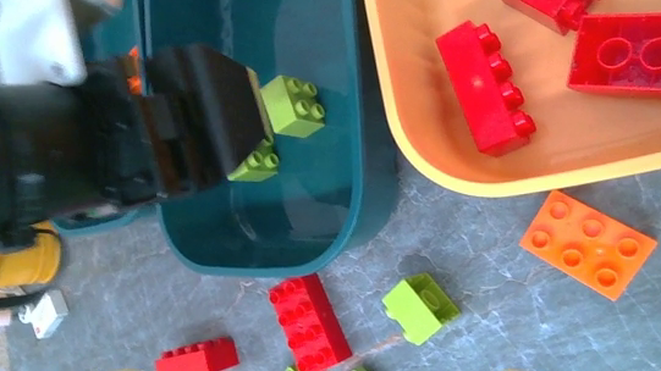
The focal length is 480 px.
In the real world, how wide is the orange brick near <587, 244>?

About 31 millimetres, judging by the image.

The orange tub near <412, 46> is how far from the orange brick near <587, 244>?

It comes to 129 millimetres.

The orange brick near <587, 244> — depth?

217 millimetres or so.

